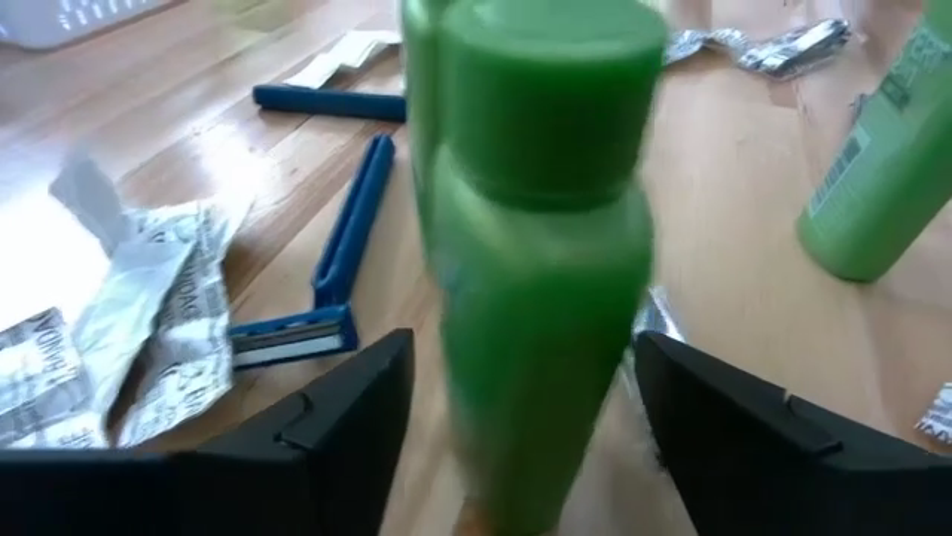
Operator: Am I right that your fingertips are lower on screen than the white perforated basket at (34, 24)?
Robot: Yes.
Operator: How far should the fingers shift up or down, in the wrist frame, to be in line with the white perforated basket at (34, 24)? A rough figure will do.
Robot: Roughly 9 centimeters up.
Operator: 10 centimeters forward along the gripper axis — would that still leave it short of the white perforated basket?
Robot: yes
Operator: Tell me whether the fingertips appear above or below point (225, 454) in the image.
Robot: The fingertips appear above point (225, 454) in the image.
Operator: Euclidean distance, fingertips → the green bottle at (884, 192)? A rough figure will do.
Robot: The fingertips are 12 centimeters from the green bottle at (884, 192).
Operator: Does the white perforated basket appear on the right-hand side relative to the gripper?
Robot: no
